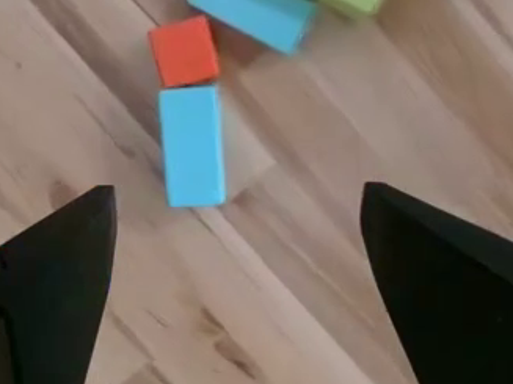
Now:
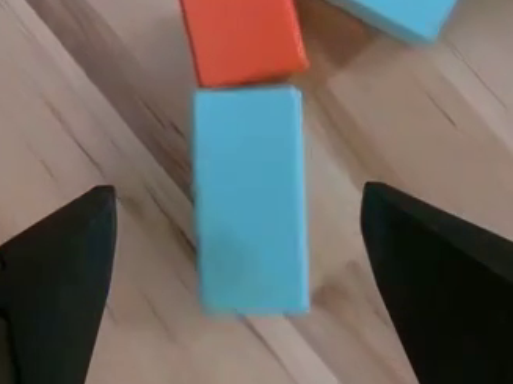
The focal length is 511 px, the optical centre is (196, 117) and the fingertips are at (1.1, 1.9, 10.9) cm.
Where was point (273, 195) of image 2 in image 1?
[202, 143]
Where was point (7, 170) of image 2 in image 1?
[53, 135]
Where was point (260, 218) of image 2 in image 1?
[196, 155]
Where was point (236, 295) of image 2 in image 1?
[186, 199]
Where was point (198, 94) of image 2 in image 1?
[161, 92]
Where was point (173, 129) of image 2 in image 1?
[149, 107]
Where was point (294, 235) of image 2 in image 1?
[213, 163]
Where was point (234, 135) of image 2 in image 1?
[182, 114]
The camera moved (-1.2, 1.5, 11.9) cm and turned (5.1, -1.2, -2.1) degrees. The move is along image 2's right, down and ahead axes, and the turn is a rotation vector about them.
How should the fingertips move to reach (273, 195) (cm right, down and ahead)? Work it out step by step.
Match in image 1: (202, 143)
Lens distortion: small
Without the rotation = (202, 143) rotated by (-5.1, 1.2, 2.1) degrees = (211, 189)
Parallax in x = 211 - 273 = -62 px
Pixels from centre = 211 - 196 = 15 px
Depth = (focal length * move right - pixels from centre * move ahead) / parallax = (511 * (-1.2) - 15 * 11.9) / (-62) = (-613.2 - 178.5) / (-62) = -791.7 / (-62) = 12.8 cm
Right of the camera = (x - centre x) * depth / focal length = (273 - 196) * 12.8 / 511 = 1.9 cm
Down from the camera = (y - centre y) * depth / focal length = (195 - 117) * 12.8 / 511 = 2.0 cm
From the fingertips = (right, down, depth) - fingertips = (1.9, 2.0, 12.8) - (1.1, 1.9, 10.9) = (0.8, 0.1, 1.9) cm
Would closing now pinch that exact spot? no
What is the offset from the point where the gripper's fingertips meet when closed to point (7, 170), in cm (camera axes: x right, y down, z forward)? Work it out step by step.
Match in image 1: (53, 135)
Lens distortion: small
Without the rotation = (53, 135) rotated by (-5.1, 1.2, 2.1) degrees = (62, 175)
Parallax in x = 62 - 7 = 55 px
Pixels from centre = 62 - 196 = -134 px
Depth = (focal length * move right - pixels from centre * move ahead) / parallax = (511 * (-1.2) - (-134) * 11.9) / 55 = (-613.2 - (-1594.6)) / 55 = 981.4 / 55 = 17.8 cm
Right of the camera = (x - centre x) * depth / focal length = (7 - 196) * 17.8 / 511 = -6.6 cm
Down from the camera = (y - centre y) * depth / focal length = (170 - 117) * 17.8 / 511 = 1.8 cm
From the fingertips = (right, down, depth) - fingertips = (-6.6, 1.8, 17.8) - (1.1, 1.9, 10.9) = (-7.7, -0.1, 6.9) cm
Would closing now pinch that exact spot? no
